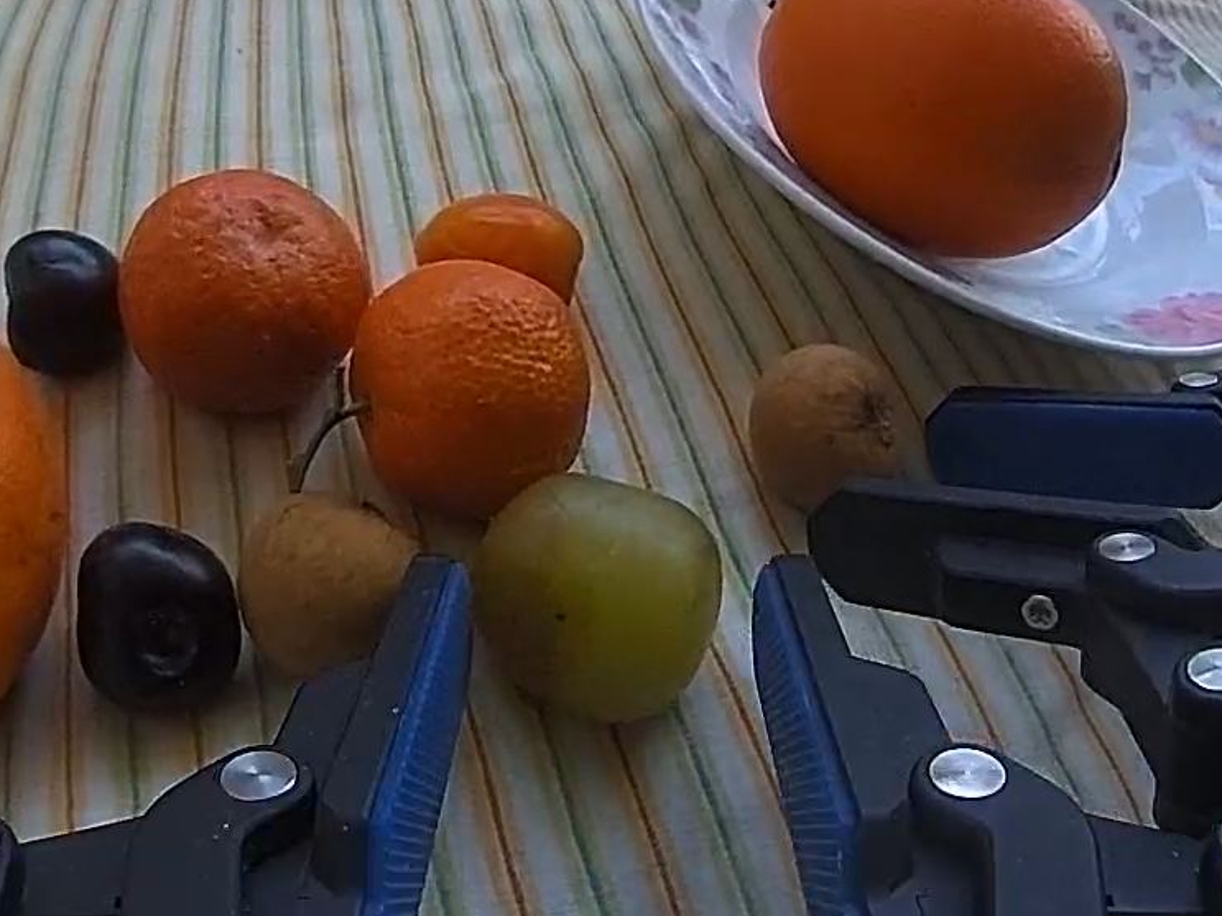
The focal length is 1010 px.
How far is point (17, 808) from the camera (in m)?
0.105
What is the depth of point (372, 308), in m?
0.142
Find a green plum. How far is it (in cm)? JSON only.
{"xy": [602, 596], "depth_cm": 12.2}
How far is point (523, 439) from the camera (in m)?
0.138
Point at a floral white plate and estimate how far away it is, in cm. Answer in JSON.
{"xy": [1208, 283], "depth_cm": 20.0}
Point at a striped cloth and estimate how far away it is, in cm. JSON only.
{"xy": [467, 20], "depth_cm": 24.5}
